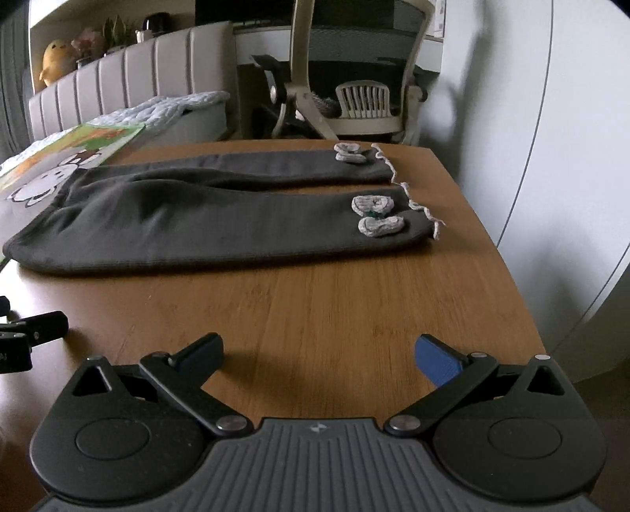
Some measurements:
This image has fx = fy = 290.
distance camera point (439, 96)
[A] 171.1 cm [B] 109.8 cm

B

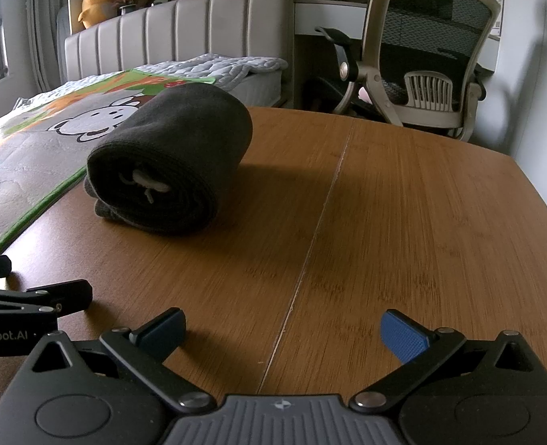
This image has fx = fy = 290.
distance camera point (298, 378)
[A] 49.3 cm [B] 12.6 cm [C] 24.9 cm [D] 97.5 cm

B

